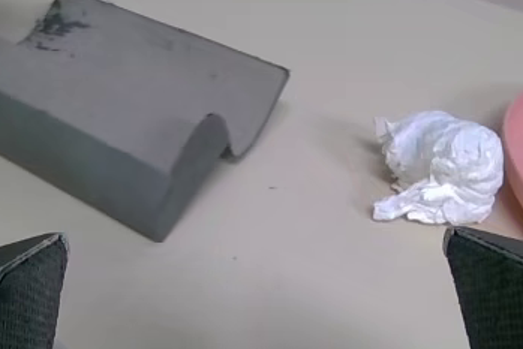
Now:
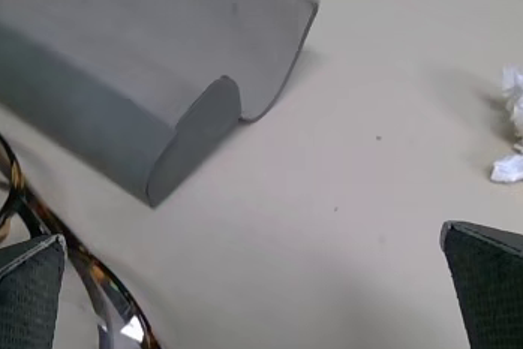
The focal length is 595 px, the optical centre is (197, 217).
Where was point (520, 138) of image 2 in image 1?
[396, 179]
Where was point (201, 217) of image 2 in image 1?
[107, 278]
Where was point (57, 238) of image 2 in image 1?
on the gripper
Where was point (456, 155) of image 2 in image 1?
[341, 198]
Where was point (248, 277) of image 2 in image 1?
[154, 332]
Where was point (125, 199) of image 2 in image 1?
hidden
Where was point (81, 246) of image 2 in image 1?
out of view
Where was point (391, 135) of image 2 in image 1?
[282, 184]
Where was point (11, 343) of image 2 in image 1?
on the gripper
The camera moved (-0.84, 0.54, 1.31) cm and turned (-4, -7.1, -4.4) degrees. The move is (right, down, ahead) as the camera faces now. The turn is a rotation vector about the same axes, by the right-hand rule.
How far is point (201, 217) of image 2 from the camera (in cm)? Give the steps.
In image 1: (107, 278)
Lens distortion: small
Without the rotation = (107, 278) rotated by (4, 7.1, 4.4) degrees = (179, 232)
Parallax in x = 179 - 201 = -22 px
Pixels from centre = 179 - 197 = -18 px
Depth = (focal length · move right - pixels from centre · move ahead) / parallax = (595 · (-0.84) - (-18) · 1.31) / (-22) = (-499.8 - (-23.58)) / (-22) = -476.22 / (-22) = 21.6 cm
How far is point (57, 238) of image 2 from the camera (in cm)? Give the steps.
In image 1: it moves with the camera, so can't triangulate
Depth ≈ 9.8 cm
